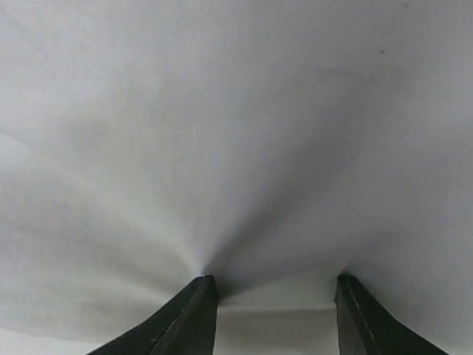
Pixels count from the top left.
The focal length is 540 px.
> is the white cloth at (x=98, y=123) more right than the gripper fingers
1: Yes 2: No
2
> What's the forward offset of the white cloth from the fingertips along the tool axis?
2 centimetres.
